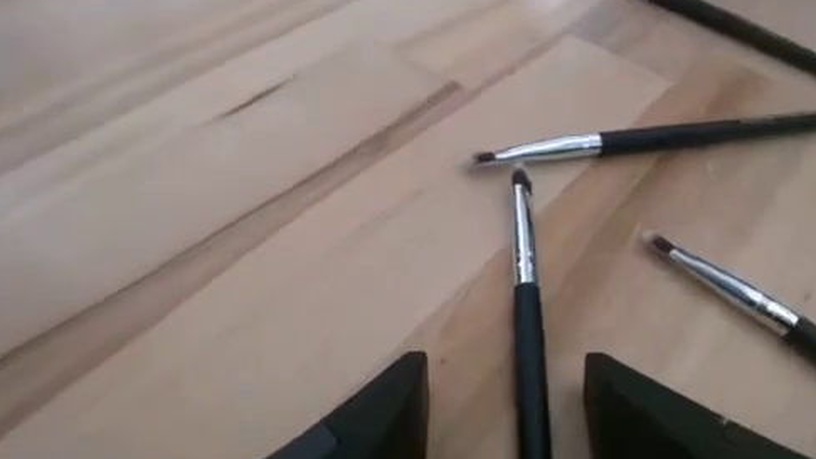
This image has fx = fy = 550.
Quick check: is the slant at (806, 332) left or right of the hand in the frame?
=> Right
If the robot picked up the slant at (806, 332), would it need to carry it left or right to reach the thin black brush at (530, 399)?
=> Left
